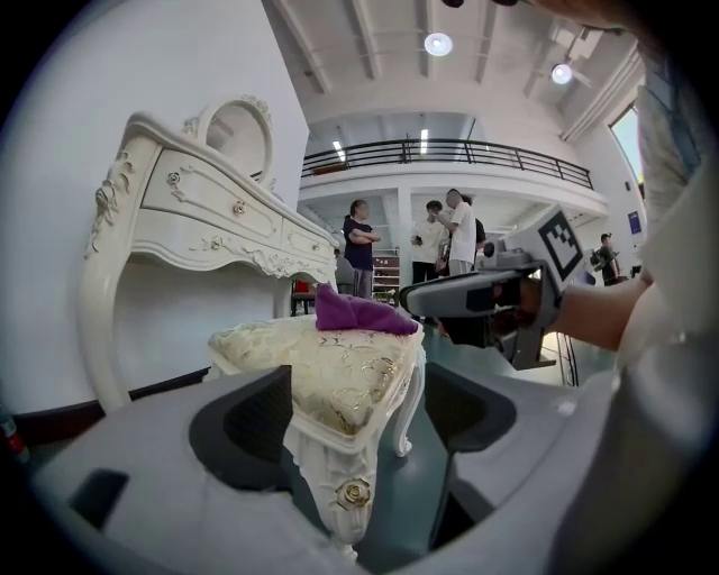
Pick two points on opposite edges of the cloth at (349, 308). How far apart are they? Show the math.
Physical size ≈ 11.7 cm
Endpoints: (314, 306), (397, 311)
Size in the image = √((397 − 314)² + (311 − 306)²) = 83 px
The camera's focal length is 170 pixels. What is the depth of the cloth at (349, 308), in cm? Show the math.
Distance from the camera = focal length × physical size ÷ size in the image = 170 × 11.7 ÷ 83 = 24.0 cm
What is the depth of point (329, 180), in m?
3.04
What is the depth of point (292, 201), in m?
1.19
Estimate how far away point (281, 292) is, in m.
1.04
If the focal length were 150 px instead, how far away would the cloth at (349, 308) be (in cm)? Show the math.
Distance from the camera = focal length × physical size ÷ size in the image = 150 × 11.7 ÷ 83 = 21.1 cm
